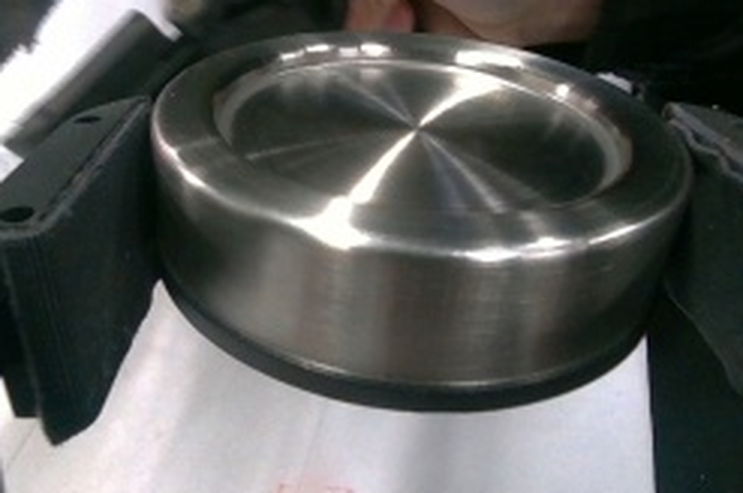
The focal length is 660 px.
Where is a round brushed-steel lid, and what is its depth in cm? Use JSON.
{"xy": [347, 272], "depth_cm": 7.4}
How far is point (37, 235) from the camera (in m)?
0.07
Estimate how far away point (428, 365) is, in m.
0.08
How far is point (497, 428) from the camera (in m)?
0.22
